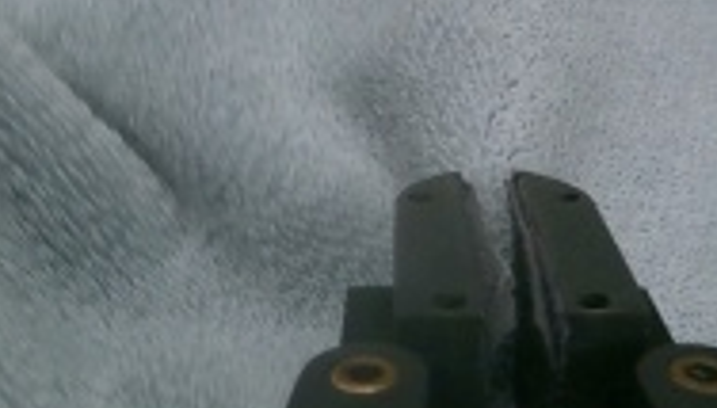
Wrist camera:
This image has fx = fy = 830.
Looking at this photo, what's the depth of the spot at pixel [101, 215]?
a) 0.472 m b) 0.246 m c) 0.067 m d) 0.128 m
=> d)
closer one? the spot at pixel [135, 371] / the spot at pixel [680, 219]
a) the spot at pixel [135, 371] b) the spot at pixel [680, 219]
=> a)
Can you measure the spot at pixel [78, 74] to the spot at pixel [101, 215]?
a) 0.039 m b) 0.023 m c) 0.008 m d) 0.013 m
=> a)
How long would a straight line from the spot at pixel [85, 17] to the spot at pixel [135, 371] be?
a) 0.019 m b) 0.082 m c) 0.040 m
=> b)
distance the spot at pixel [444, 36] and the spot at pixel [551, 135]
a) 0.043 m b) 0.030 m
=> b)
